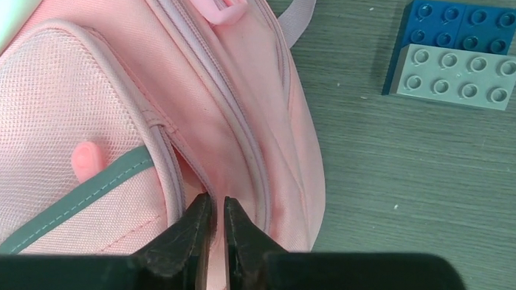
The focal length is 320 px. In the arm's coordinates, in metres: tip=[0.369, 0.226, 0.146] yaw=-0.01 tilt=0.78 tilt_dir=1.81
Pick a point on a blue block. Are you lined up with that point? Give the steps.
Blue block: at (486, 31)
Going straight down, the gripper lands at: (254, 167)
Gap right in the picture ≈ 0.152 m
Gap up in the picture ≈ 0.099 m
Picture right, in the arm's axes = (cos(yaw), sin(yaw)) = (cos(-0.01), sin(-0.01)) = (1.000, -0.010)
Picture up, in the arm's axes = (-sin(yaw), cos(yaw)) = (0.010, 1.000)
Move = gap right × picture right + gap up × picture up = 0.152 × (1.000, -0.010) + 0.099 × (0.010, 1.000) = (0.153, 0.097) m
Goal = tip + move = (0.369, 0.226) + (0.153, 0.097) = (0.522, 0.323) m
Distance to move = √(0.153² + 0.097²) = 0.181 m
Lined up (within 0.02 m)? 0.181 ≥ 0.02, so no
